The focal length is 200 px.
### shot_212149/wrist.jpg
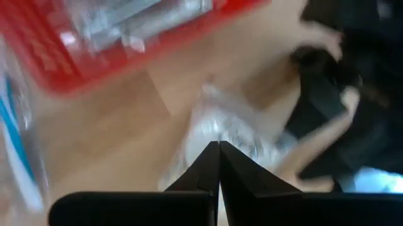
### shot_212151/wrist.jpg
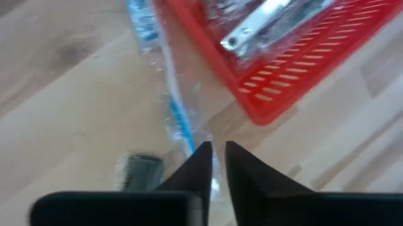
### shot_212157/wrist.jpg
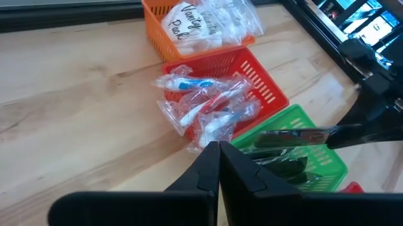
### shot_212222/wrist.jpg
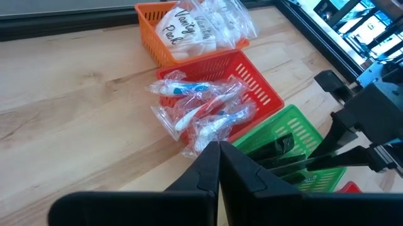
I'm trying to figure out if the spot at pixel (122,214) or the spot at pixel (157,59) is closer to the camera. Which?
The spot at pixel (122,214)

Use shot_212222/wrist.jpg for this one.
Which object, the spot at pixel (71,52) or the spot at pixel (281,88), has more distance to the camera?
The spot at pixel (281,88)

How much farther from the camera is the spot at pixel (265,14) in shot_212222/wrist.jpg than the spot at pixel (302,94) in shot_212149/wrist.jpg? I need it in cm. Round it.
36 cm

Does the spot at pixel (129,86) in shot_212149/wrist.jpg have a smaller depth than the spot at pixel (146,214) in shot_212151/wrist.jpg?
No

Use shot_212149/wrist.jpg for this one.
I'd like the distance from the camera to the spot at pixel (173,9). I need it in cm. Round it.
Approx. 16 cm

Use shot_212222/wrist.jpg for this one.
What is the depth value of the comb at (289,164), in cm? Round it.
Approx. 27 cm

